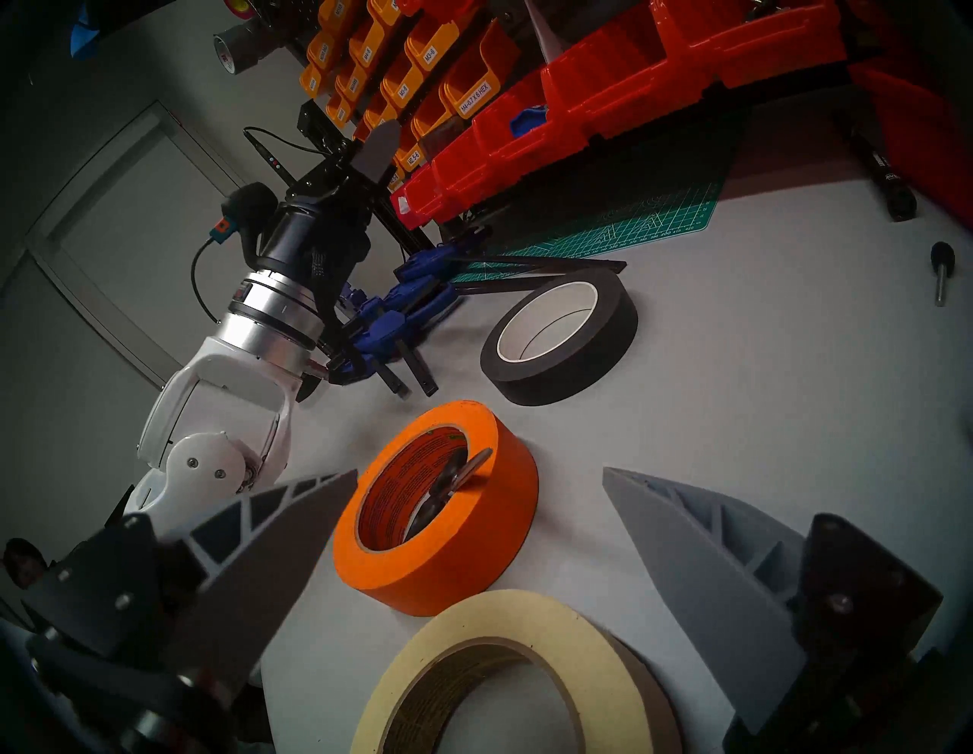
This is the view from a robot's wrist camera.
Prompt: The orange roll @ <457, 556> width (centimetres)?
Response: ~9.9cm

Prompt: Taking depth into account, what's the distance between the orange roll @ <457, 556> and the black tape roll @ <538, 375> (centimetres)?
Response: ~10.9cm

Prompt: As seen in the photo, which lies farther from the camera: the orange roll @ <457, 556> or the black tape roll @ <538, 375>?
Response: the black tape roll

